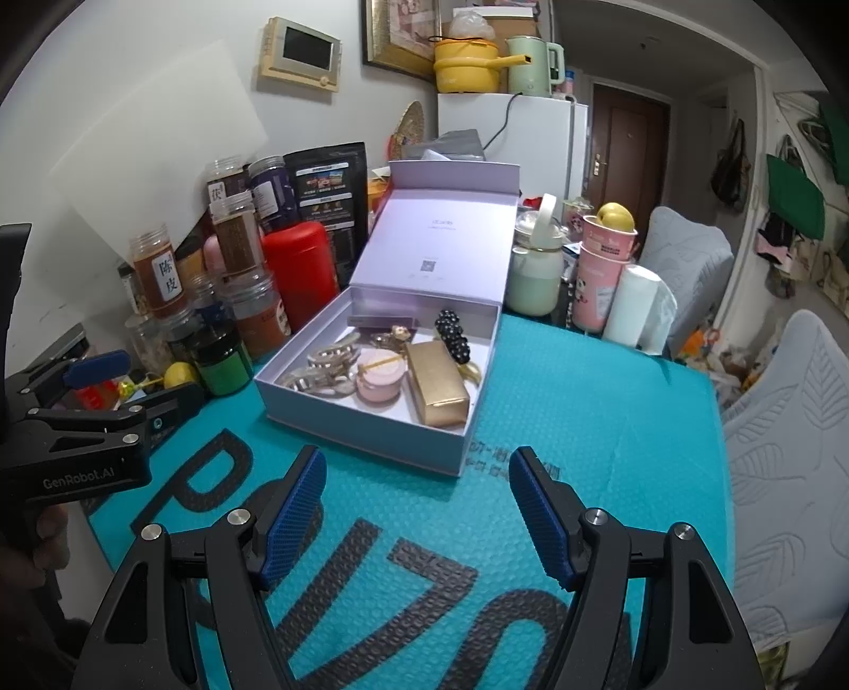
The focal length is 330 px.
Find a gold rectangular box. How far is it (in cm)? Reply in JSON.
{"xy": [440, 394], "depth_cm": 31.0}
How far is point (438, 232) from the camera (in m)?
0.47
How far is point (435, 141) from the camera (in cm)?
60.6
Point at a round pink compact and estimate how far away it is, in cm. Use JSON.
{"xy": [378, 381], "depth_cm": 33.4}
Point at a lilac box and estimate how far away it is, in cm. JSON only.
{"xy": [438, 250], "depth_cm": 45.5}
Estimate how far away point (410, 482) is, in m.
0.28
